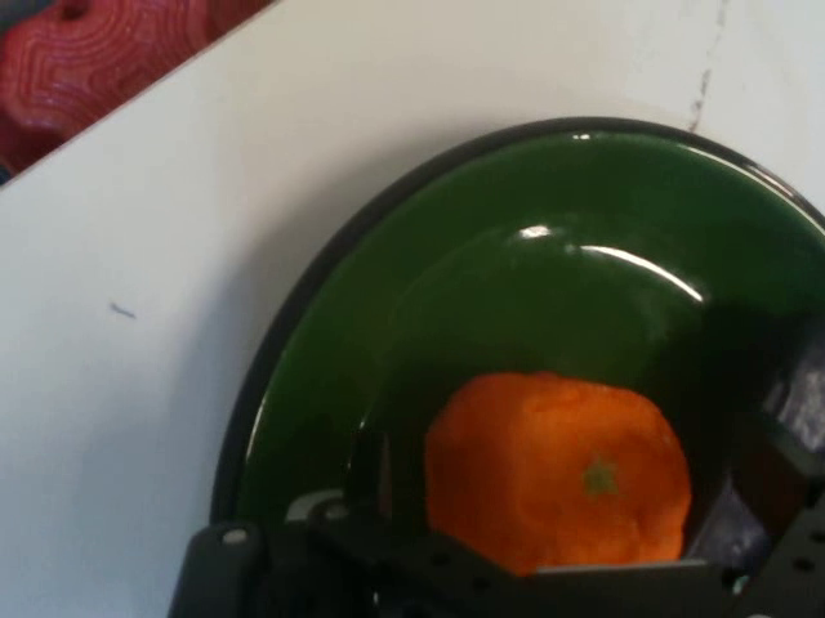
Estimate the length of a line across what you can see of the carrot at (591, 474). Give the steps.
Real size ~ 6.5 cm
Edge pixels: (424, 474), (689, 474)
Apparent size = 689 - 424 = 265 px
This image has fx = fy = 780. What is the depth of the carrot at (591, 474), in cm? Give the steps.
Distance = focal length * real size / apparent size = 780 * 6.5 / 265 = 19.1 cm
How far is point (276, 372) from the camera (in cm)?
18.1
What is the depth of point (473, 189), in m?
0.210
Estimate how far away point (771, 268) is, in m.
0.248
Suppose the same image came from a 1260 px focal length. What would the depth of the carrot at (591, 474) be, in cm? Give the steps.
Distance = focal length * real size / apparent size = 1260 * 6.5 / 265 = 30.9 cm
